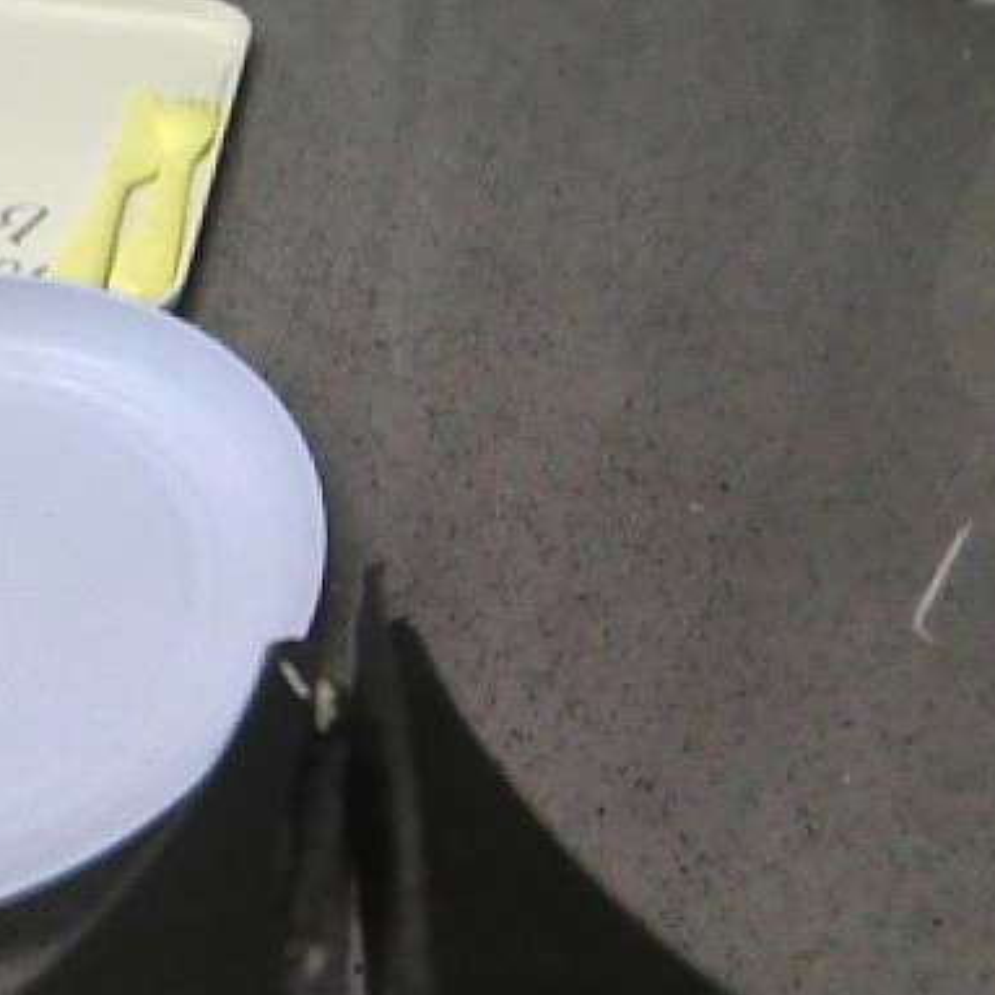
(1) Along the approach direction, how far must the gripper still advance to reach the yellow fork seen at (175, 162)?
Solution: 16.6 inches.
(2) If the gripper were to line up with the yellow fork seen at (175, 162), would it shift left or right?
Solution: Left.
